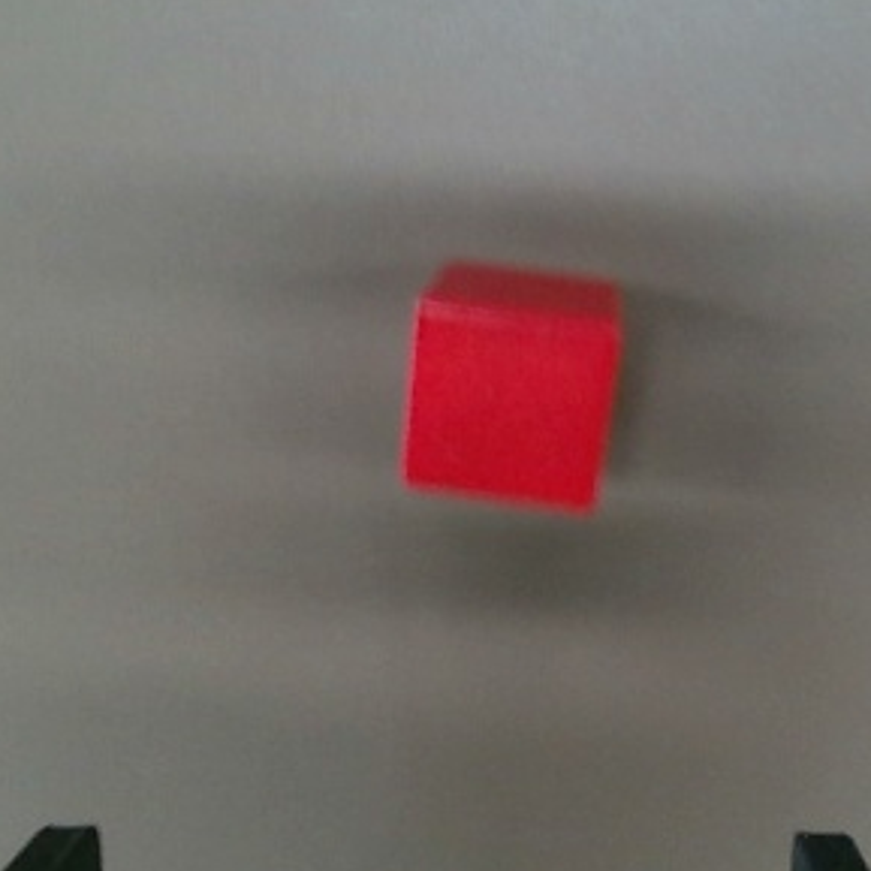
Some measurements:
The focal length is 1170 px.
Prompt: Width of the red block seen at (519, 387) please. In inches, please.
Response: Approximately 2.0 inches.

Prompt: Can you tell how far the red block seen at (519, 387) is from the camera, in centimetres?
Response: 27.8 centimetres.

